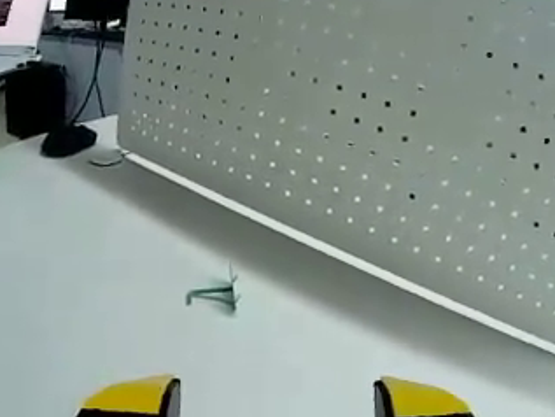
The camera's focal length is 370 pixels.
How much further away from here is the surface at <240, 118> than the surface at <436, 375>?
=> 5.2 inches.
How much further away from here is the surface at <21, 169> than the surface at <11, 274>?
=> 6.3 inches.
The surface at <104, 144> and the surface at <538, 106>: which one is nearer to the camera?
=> The surface at <538, 106>.
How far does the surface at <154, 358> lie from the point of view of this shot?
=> 9.6 inches.
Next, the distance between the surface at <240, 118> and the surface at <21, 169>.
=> 12.7 inches.
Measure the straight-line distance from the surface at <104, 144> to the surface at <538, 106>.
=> 23.1 inches.
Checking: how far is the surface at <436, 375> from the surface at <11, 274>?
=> 15.4 inches.
